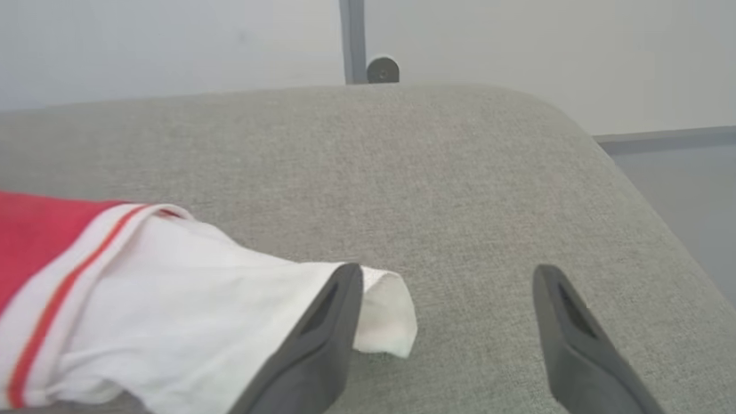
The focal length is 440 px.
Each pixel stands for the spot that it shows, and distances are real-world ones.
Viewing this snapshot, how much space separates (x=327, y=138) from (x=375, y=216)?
83 millimetres

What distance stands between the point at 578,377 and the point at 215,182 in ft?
0.789

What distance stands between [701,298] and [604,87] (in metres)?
0.533

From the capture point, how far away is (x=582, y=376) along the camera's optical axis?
73mm

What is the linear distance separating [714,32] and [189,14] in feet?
2.413

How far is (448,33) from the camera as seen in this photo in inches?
21.84

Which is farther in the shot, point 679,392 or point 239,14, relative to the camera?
point 239,14

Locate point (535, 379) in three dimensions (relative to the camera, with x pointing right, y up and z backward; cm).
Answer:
(7.4, -7.7, -18.8)

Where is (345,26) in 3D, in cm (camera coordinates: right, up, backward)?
(-2.3, 19.8, -49.3)

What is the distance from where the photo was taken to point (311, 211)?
10.21 inches

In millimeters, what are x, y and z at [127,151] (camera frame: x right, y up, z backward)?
(-147, 34, -299)

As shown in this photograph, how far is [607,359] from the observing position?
2.82 inches

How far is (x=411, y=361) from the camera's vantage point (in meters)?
0.195

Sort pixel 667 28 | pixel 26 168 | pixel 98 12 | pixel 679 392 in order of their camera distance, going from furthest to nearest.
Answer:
pixel 667 28
pixel 98 12
pixel 26 168
pixel 679 392

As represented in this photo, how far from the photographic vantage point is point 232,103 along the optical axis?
0.345 m

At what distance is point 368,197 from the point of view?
0.269m

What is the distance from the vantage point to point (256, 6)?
452 mm

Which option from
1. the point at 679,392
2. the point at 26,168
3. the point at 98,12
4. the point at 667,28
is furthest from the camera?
the point at 667,28

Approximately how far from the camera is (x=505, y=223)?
0.844ft

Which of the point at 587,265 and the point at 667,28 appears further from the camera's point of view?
the point at 667,28

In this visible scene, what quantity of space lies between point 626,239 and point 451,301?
0.399 feet

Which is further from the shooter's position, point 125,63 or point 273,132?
point 125,63

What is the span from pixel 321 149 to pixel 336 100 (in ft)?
0.219
